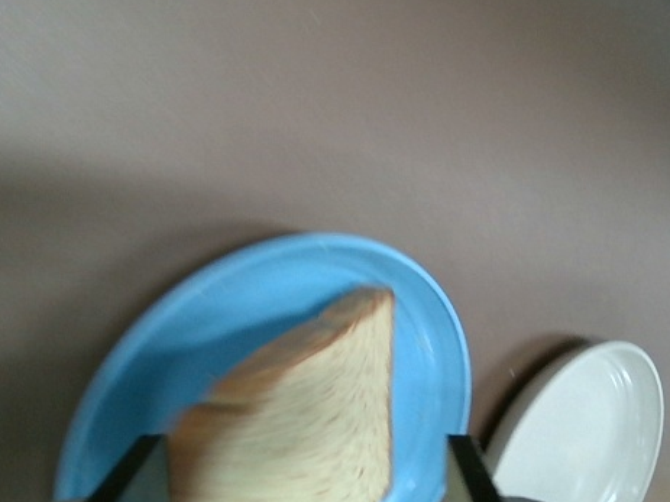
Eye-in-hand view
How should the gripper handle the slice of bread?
It should grasp the bread gently to avoid crushing it.

Which would the camera see as farther away: the white plate at pixel (582, 439) or the blue plate at pixel (424, 323)?
white plate

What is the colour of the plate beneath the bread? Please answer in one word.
Blue

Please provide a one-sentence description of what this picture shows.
A piece of bread with a brown crust rests on a round plate, with a smaller pale dish beside it on a plain brownish surface and the dark tips of a gripper at the lower edge.

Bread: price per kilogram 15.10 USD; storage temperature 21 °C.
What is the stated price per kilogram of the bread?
15.10 USD per kilogram

